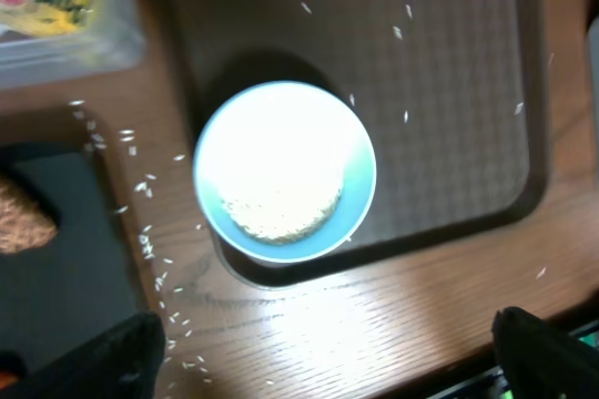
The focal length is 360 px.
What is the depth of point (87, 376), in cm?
6.6
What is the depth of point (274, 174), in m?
0.269
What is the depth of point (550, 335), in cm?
7.5
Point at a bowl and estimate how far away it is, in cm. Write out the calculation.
Position in the image: (281, 114)
Edges: (194, 171), (375, 171)
Size in the image = 375 - 194 = 181 px
True size ≈ 12.0 cm
Depth = focal length × true size / size in the image = 360 × 12.0 / 181 = 23.9 cm
